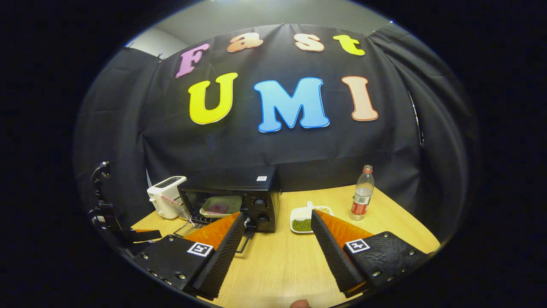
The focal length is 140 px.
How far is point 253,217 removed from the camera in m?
0.376

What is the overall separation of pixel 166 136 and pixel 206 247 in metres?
1.054

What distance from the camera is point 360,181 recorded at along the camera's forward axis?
13.92 inches

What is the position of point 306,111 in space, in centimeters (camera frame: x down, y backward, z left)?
(-26.7, -64.5, -16.1)

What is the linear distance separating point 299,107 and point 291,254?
695 mm

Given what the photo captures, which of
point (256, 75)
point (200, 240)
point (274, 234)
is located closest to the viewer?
point (200, 240)

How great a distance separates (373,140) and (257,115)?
653mm

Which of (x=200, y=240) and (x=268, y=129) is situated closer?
(x=200, y=240)

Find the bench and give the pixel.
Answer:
(282, 265)

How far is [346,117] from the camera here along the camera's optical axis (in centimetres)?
62.4

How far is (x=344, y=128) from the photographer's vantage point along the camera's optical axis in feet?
2.086

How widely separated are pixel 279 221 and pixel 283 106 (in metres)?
0.595

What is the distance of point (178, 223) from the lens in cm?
41.2

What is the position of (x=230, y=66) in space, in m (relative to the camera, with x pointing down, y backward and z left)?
(-0.649, -0.645, 0.273)

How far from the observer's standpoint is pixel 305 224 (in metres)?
0.403

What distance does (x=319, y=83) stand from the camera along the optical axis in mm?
607

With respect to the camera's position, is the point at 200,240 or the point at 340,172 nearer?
the point at 200,240

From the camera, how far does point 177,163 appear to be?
30.97 inches
